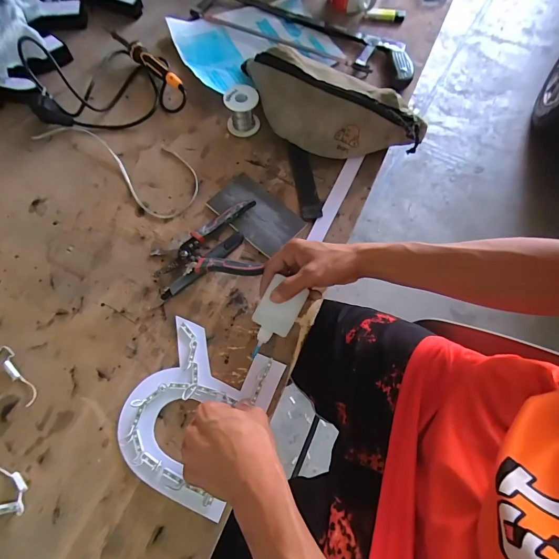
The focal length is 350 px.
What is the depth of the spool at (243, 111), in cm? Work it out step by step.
Edges: (241, 84), (241, 138)
Physical size across the line of sight ≈ 8.6 cm
Apparent size = 138 - 84 = 54 px
Distance = focal length * physical size / apparent size = 350 * 8.6 / 54 = 55.7 cm
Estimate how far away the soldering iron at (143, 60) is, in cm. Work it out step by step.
Edges: (110, 31), (181, 85)
Physical size across the line of sight ≈ 15.8 cm
Apparent size = sqrt((181 - 110)^2 + (85 - 31)^2) = 89 px
Distance = focal length * physical size / apparent size = 350 * 15.8 / 89 = 62.1 cm
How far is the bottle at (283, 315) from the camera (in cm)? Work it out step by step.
Edges: (307, 290), (252, 356)
Physical size across the line of sight ≈ 10.6 cm
Apparent size = sqrt((307 - 252)^2 + (356 - 290)^2) = 86 px
Distance = focal length * physical size / apparent size = 350 * 10.6 / 86 = 43.1 cm
